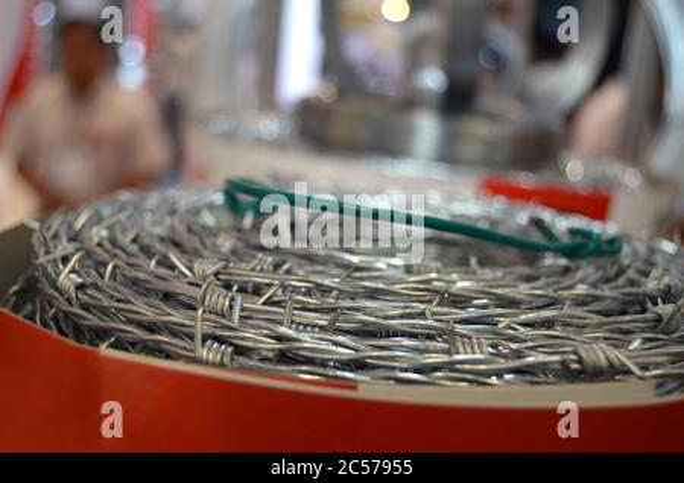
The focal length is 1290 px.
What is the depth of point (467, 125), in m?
2.970
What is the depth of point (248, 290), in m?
1.581
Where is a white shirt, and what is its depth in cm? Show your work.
Position in the image: (88, 138)
Endpoints: (9, 131), (167, 146)
Apparent size = √((167 - 9)² + (146 - 131)²) = 159 px
Actual size ≈ 48.0 cm
Distance = focal length · actual size / apparent size = 1290 · 48.0 / 159 = 389.4 cm
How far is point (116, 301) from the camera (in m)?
1.548
